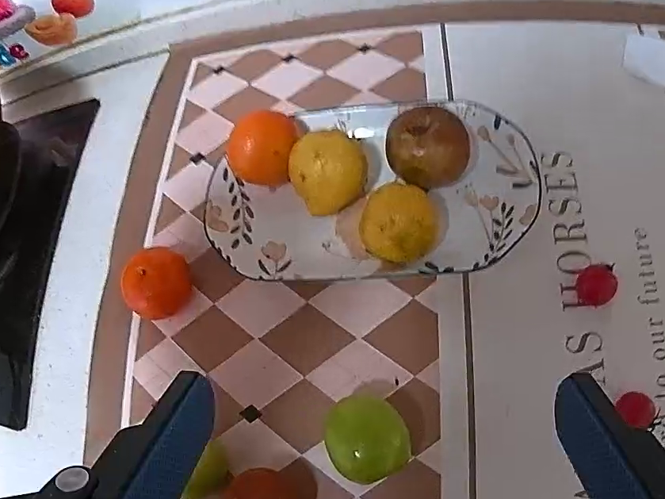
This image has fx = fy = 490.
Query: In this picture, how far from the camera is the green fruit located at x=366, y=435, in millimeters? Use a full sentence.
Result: Relative to the camera, the green fruit located at x=366, y=435 sits at a depth of 293 mm.
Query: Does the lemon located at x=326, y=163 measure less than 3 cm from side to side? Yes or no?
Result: no
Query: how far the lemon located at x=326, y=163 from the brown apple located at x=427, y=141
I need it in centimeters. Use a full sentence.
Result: In the real scene, the lemon located at x=326, y=163 and the brown apple located at x=427, y=141 are separated by 8 cm, point to point.
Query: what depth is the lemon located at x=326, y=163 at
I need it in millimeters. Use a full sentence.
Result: In camera coordinates, the lemon located at x=326, y=163 has a depth of 361 mm.
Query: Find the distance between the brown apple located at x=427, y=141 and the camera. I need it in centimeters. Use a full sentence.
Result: The brown apple located at x=427, y=141 has a depth from the camera of 35 cm.
